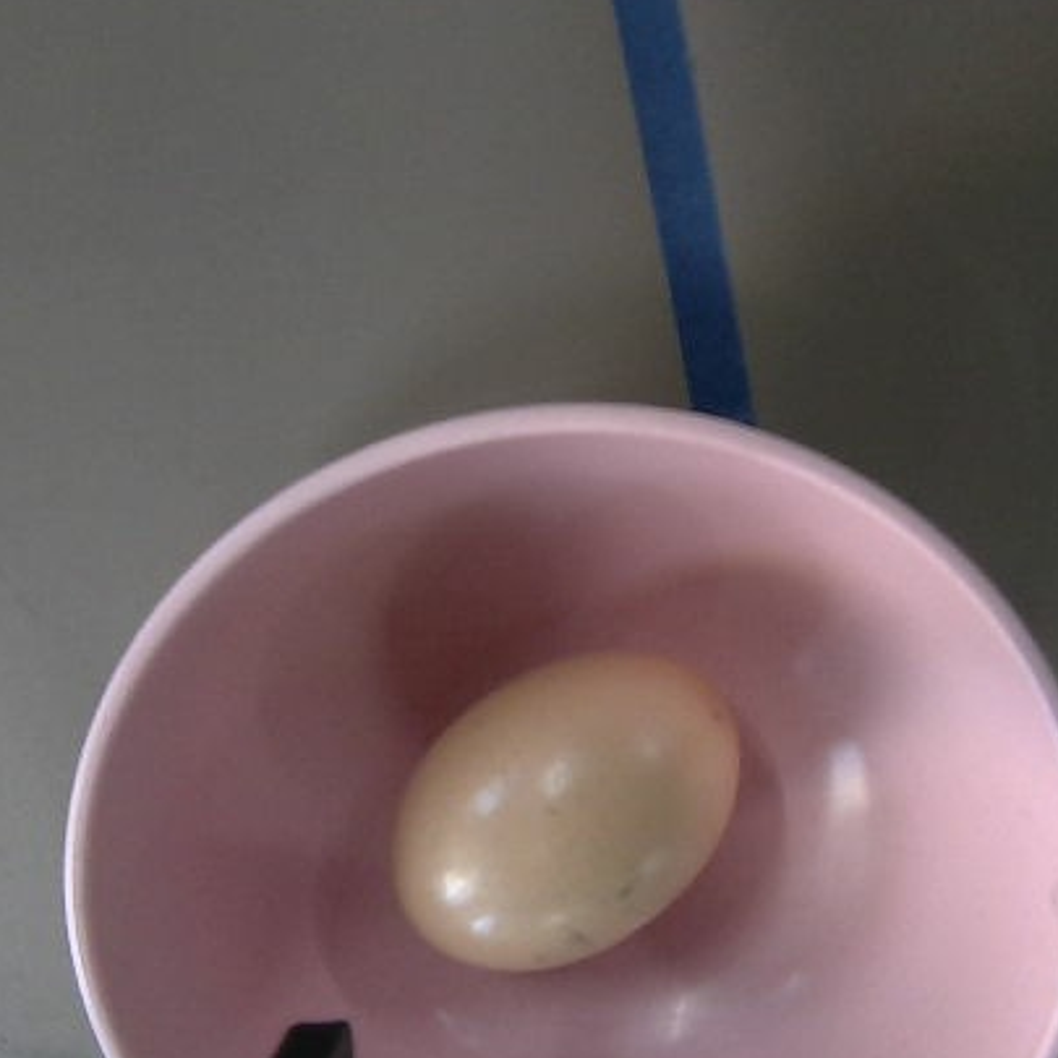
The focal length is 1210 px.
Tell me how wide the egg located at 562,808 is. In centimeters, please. about 5.7 centimeters
